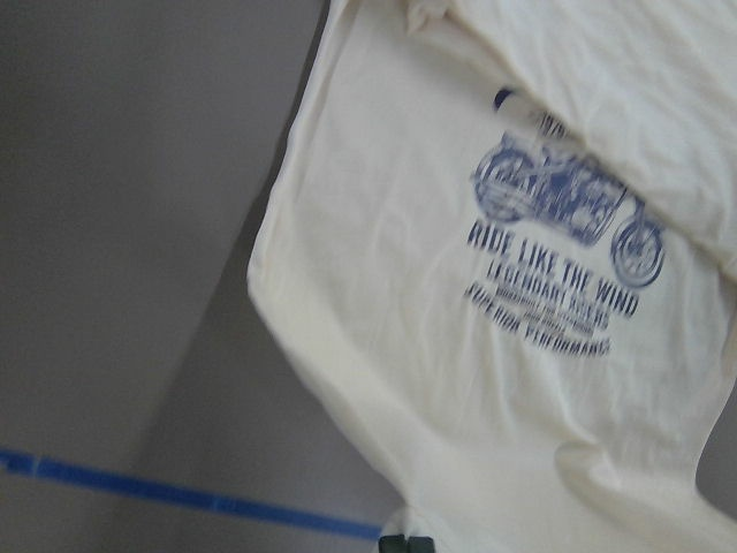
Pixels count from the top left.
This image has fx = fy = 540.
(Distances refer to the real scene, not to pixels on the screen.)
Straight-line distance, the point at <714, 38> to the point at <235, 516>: 18.9 inches.
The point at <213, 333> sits 12.2 inches from the camera.
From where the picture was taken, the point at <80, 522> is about 11.6 inches away.
